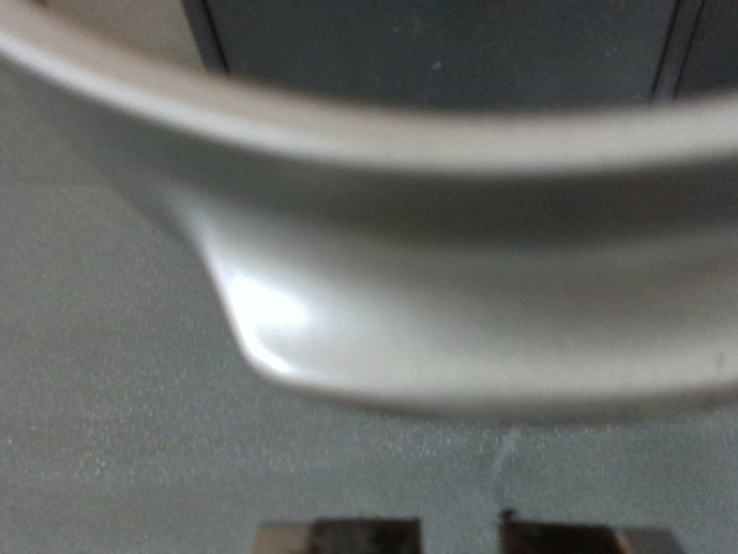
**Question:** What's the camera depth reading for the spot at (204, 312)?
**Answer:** ~31.7 centimetres

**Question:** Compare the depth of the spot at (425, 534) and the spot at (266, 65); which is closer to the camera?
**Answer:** the spot at (266, 65)

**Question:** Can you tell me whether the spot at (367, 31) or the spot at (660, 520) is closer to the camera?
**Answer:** the spot at (367, 31)

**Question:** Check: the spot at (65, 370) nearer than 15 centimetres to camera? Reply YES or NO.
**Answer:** NO

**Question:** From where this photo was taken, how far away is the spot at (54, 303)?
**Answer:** ~32.3 centimetres

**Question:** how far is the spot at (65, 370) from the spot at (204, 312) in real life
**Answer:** ~6.1 centimetres

